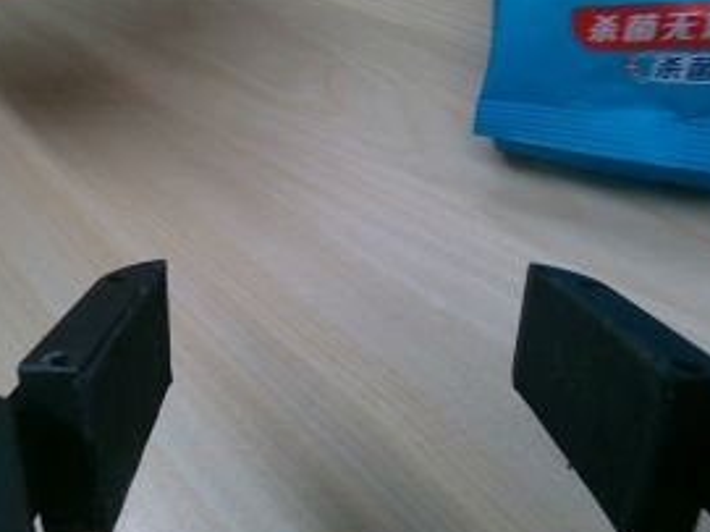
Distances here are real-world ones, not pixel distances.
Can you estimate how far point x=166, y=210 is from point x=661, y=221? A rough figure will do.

16 cm.

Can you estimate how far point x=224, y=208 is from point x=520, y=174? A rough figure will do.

10 cm.

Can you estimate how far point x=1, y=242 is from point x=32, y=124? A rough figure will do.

7 cm.

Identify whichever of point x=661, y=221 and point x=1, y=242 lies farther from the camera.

Point x=1, y=242.

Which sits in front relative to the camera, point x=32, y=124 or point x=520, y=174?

Point x=520, y=174.

